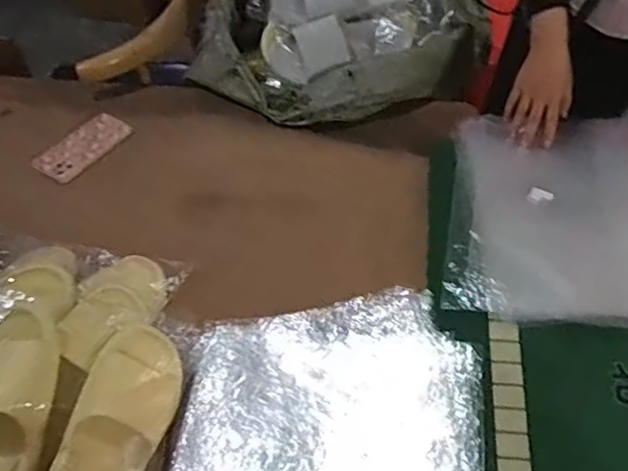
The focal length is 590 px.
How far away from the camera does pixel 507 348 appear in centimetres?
73.6

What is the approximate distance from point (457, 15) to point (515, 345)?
0.668 metres

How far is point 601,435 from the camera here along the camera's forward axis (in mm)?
675

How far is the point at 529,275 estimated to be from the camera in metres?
0.783

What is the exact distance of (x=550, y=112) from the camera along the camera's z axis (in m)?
0.924

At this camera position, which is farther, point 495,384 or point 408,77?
point 408,77

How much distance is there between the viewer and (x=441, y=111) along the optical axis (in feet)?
3.501

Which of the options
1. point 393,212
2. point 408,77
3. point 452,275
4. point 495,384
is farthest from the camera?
point 408,77

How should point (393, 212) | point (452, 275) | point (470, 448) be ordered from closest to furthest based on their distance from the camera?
point (470, 448) < point (452, 275) < point (393, 212)

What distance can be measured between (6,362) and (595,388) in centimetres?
67.9

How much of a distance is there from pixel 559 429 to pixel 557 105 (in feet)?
1.681

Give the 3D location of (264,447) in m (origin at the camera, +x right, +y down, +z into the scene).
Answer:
(-0.057, 0.244, 0.668)

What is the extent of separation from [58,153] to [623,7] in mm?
915

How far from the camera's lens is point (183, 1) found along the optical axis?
1216 mm

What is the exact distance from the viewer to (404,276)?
92.6 cm

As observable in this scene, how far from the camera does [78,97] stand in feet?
3.688

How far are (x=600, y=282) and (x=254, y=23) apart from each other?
2.519 ft

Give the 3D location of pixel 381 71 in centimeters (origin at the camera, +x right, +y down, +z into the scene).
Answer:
(11.7, -27.9, 102.1)

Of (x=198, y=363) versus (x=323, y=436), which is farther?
(x=198, y=363)

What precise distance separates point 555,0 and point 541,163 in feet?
0.810

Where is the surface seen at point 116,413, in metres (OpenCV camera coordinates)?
(-0.218, 0.199, 0.660)

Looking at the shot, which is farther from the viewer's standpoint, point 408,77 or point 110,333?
point 408,77

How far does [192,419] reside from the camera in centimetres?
70.2
